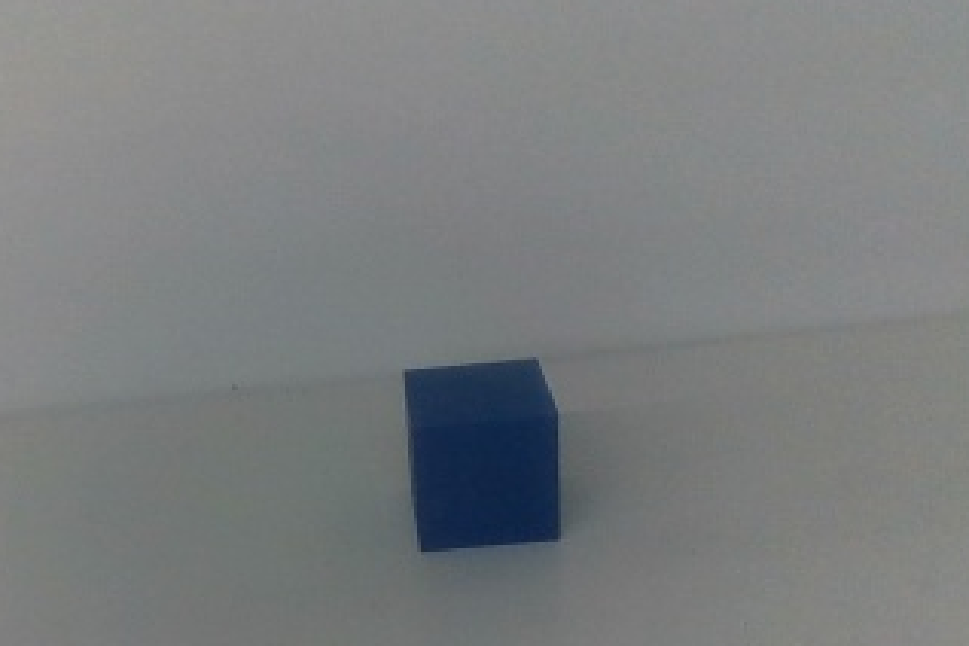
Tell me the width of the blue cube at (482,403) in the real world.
About 50 mm across.
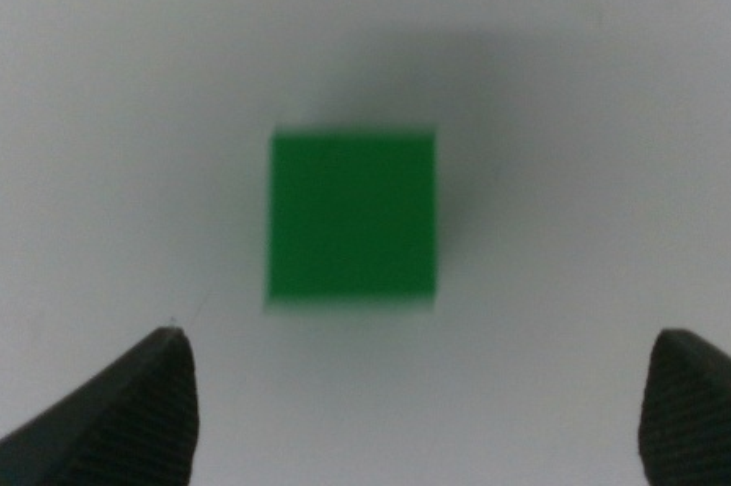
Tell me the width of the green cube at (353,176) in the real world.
About 48 mm across.
